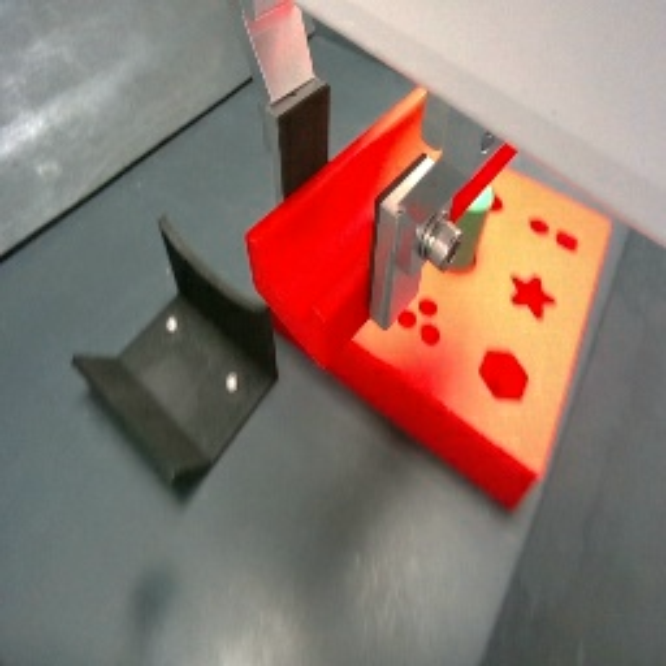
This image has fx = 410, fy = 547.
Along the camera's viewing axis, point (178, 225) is 438 mm out.
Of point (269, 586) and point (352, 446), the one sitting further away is point (352, 446).
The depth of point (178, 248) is 334 mm.
